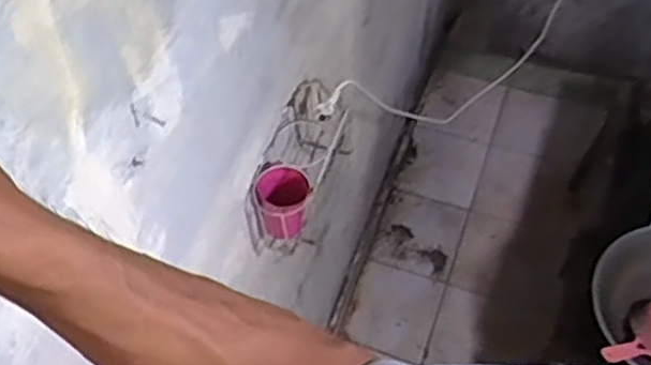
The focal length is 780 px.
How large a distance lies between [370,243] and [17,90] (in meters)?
1.98

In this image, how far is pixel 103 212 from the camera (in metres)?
0.70

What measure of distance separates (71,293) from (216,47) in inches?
24.87

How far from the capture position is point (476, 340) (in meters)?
2.32

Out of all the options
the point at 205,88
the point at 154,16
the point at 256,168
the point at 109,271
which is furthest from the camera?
the point at 256,168

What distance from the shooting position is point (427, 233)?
264.1 centimetres

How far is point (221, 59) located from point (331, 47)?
544 millimetres

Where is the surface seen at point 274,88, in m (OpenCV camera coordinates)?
(-0.077, -0.140, 1.157)

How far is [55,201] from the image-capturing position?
24.63 inches

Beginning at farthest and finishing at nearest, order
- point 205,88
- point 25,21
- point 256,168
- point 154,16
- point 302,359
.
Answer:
point 256,168
point 205,88
point 154,16
point 25,21
point 302,359

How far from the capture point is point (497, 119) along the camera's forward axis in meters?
2.84

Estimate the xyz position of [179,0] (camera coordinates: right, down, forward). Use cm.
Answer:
(-14.0, -17.5, 74.6)

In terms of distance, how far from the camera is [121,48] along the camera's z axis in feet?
2.17

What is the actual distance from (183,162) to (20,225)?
0.63m

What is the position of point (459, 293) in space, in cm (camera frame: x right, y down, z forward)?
(41.7, 34.9, 245.5)

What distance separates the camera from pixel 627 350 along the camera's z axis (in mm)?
1517

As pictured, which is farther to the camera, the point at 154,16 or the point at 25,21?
the point at 154,16

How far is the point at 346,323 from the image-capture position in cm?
238.0

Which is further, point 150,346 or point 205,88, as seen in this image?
point 205,88

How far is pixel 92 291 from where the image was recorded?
0.28 meters

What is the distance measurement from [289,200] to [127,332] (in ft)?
2.83

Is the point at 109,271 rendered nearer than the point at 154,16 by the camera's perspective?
Yes

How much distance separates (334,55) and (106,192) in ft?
2.69
